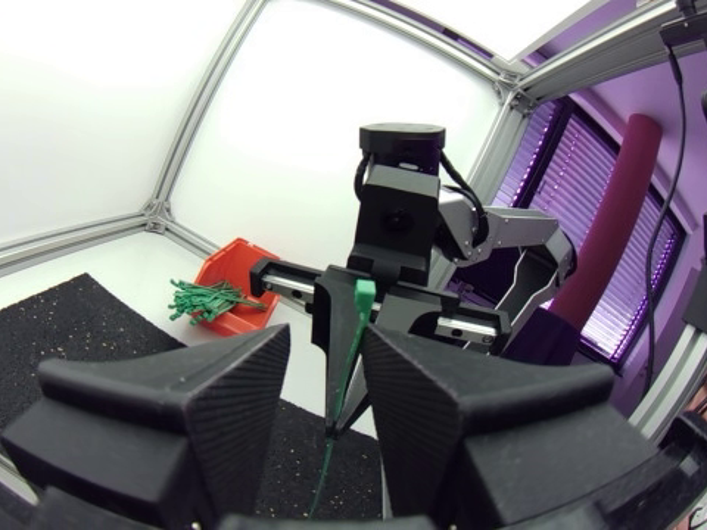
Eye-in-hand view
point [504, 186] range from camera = 2.349 meters
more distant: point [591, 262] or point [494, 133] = Point [591, 262]
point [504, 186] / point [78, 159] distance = 2.575 meters
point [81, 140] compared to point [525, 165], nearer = Point [81, 140]
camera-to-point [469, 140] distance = 0.756 meters
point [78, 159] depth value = 0.442 meters
